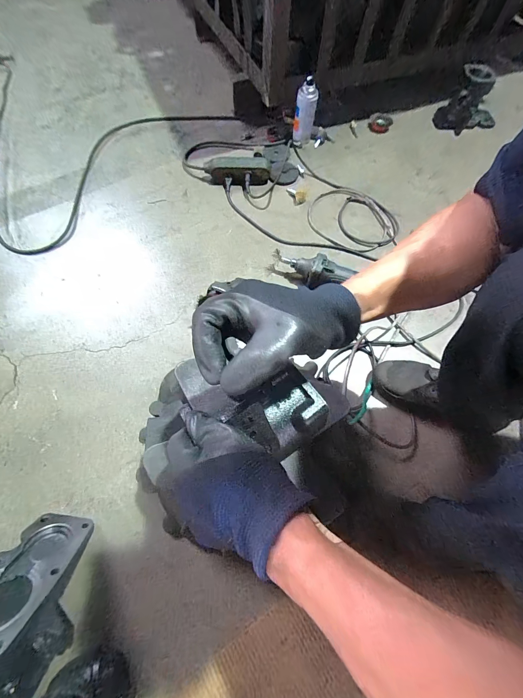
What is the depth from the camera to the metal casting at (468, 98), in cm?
96.6
